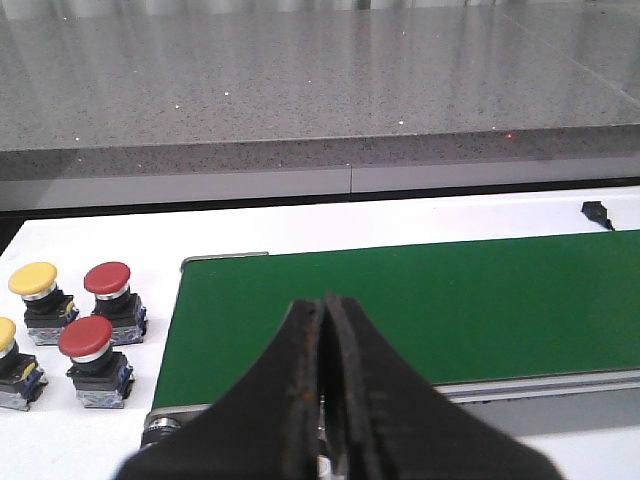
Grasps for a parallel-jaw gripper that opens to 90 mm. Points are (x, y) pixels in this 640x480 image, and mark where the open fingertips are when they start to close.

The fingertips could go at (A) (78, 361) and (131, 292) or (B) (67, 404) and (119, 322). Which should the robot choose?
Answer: B

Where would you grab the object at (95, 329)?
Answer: [[54, 378], [133, 341]]

